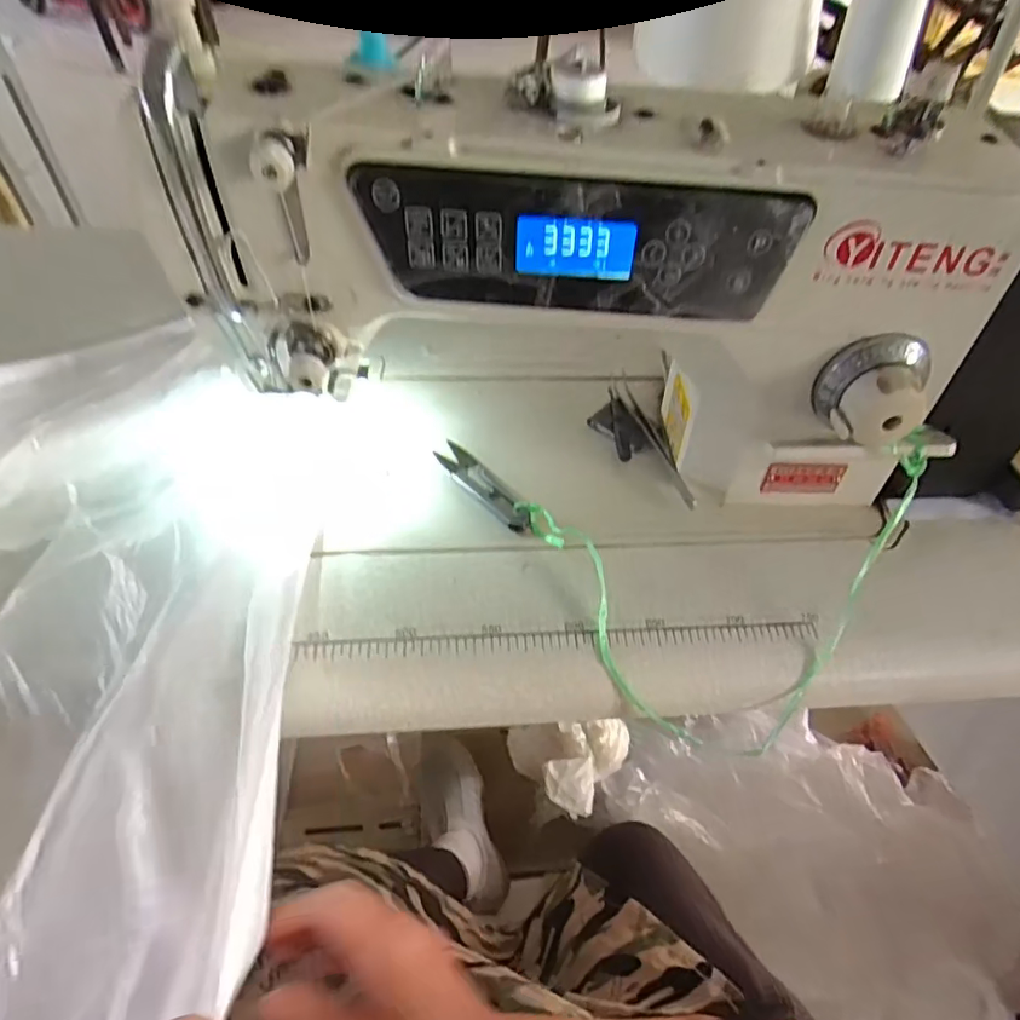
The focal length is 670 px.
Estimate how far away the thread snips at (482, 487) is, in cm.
46.4
